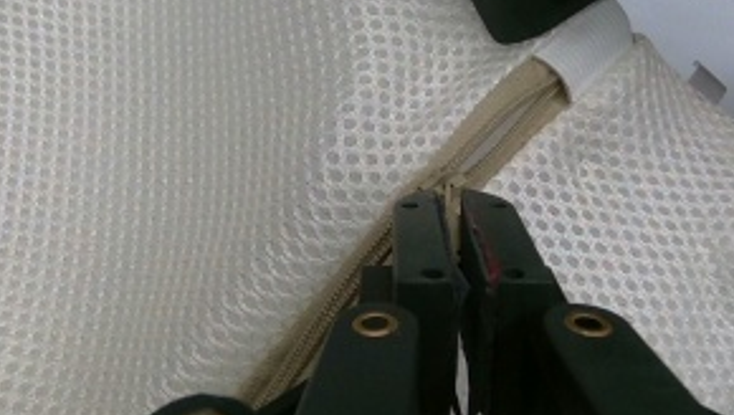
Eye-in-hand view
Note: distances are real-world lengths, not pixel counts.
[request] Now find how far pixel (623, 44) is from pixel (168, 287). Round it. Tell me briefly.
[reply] About 13 cm, straight-line.
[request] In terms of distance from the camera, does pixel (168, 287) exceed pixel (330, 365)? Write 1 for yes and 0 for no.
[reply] 1
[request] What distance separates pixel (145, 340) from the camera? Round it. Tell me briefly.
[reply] 14 cm, roughly.
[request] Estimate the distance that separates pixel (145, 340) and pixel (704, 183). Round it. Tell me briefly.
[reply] 14 cm or so.
